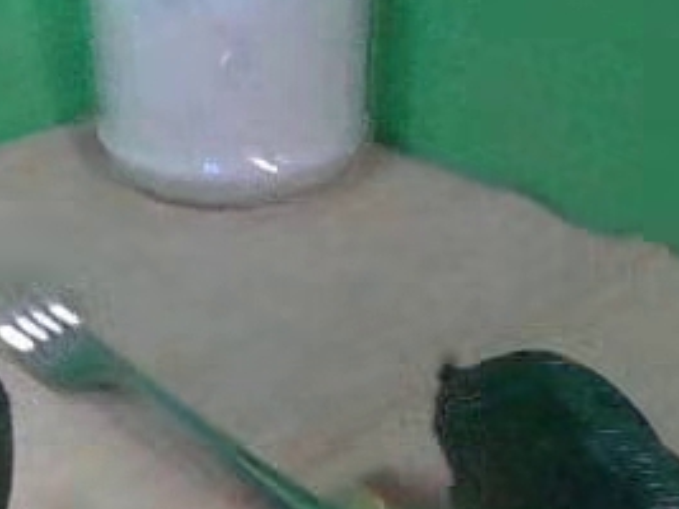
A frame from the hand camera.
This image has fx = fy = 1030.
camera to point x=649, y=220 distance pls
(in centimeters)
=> About 37.0 centimeters
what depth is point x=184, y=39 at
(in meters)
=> About 0.368 meters
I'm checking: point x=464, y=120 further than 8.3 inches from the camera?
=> Yes
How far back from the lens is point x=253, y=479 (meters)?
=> About 0.267 meters
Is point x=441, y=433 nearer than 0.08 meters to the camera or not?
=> No
